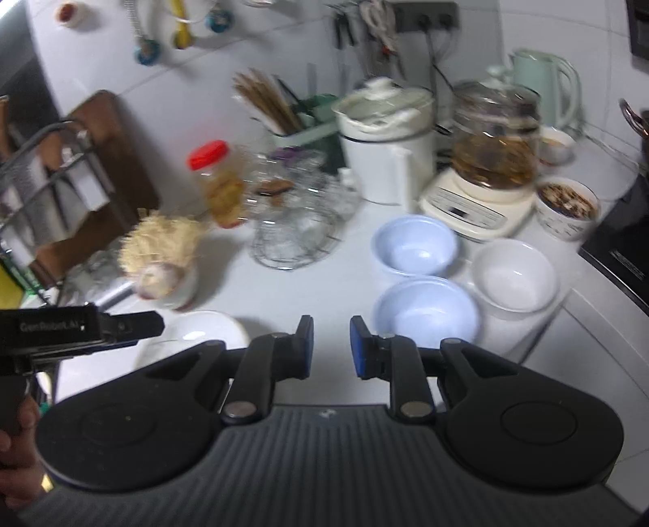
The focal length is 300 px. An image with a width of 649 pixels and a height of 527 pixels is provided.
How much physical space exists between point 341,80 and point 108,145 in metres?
0.536

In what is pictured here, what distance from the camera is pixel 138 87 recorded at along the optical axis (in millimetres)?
458

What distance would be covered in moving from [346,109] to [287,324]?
0.370m

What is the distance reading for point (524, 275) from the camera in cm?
34.9

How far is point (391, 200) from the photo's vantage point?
0.536 metres

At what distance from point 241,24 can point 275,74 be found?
14.3 cm

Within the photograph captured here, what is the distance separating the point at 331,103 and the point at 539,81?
20.54 inches

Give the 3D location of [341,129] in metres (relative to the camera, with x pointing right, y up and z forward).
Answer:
(0.023, 0.214, 0.507)

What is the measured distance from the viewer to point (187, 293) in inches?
17.29

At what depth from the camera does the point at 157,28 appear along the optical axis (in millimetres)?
403

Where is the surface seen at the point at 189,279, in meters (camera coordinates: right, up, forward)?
(-0.218, -0.047, 0.433)

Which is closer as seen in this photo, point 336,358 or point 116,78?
point 336,358

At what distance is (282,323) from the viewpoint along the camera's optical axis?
40.6cm

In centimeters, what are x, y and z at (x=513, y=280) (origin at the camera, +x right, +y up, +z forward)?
(25.8, -4.4, 36.1)

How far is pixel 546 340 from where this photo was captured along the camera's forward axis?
0.310 meters

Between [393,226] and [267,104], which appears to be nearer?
[393,226]

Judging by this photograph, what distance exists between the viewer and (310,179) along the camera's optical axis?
1.553 feet

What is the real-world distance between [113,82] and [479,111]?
26.48 inches

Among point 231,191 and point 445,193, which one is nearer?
point 445,193

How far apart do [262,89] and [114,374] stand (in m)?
0.583

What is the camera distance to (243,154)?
0.571 meters
